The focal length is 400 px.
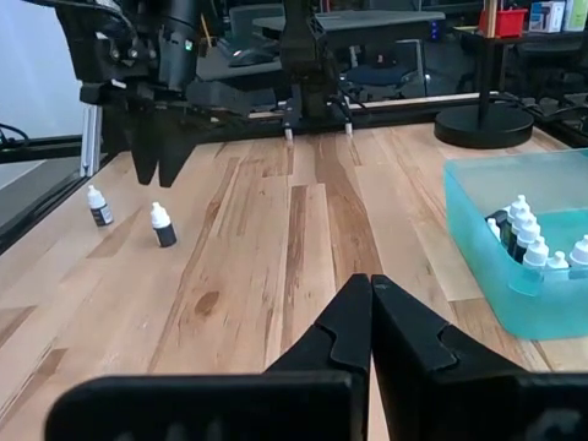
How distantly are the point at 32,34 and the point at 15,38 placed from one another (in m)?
0.120

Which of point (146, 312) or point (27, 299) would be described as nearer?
point (146, 312)

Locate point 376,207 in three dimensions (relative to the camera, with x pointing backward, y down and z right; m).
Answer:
(-0.457, -0.015, 0.097)

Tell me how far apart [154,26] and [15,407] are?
1.053 feet

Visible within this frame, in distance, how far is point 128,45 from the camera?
1.132 ft

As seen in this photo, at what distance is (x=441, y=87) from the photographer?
3.774 meters

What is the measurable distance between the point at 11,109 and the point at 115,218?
7.505 ft

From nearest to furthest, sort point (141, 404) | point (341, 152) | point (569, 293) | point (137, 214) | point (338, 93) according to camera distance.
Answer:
1. point (141, 404)
2. point (569, 293)
3. point (137, 214)
4. point (341, 152)
5. point (338, 93)

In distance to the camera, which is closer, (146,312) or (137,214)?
(146,312)

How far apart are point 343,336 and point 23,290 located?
42.7 centimetres

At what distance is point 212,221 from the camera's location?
0.480 meters

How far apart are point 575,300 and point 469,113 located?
485 mm

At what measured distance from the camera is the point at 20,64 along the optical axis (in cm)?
235.1

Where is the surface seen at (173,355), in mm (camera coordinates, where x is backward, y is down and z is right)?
(-300, 99, -87)

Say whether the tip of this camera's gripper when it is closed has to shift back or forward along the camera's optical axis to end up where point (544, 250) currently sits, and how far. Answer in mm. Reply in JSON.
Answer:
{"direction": "forward", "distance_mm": 161}

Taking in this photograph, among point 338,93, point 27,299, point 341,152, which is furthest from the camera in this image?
point 338,93

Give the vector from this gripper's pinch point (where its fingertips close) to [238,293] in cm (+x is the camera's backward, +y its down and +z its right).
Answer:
(-24.5, 4.4, -6.9)

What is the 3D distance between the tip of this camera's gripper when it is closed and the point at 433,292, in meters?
0.233

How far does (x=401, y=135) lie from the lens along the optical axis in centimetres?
66.5

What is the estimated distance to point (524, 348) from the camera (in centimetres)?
25.3

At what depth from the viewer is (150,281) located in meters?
0.389

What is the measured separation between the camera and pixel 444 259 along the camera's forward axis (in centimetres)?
35.3

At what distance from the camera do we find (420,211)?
1.427 feet

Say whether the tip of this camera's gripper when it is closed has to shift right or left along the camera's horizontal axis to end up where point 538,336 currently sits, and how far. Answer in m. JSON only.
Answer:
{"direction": "right", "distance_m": 0.144}

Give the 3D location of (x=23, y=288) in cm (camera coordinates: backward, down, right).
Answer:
(-40.6, 6.5, -25.6)

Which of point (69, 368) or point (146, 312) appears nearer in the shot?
point (69, 368)

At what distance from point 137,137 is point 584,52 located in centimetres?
379.5
